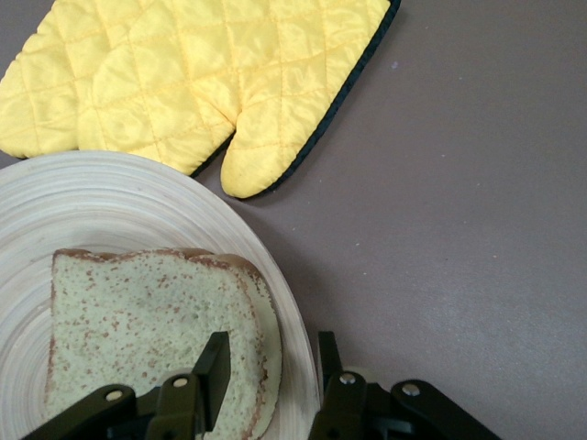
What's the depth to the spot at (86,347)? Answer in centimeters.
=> 20.3 cm
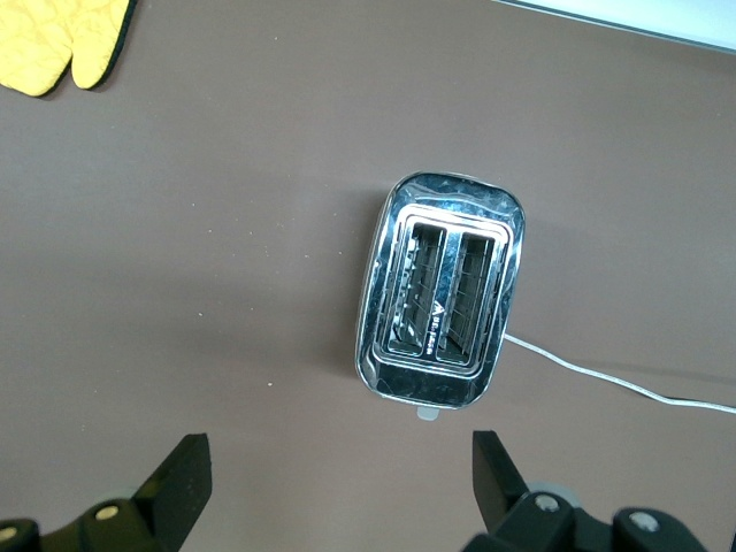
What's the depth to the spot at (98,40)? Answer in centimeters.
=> 59.1 cm
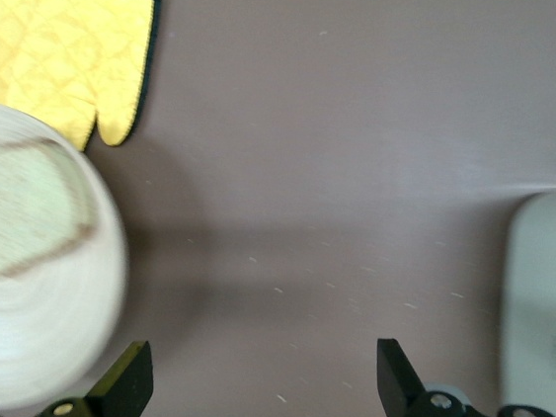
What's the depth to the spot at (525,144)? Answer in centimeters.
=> 37.3 cm
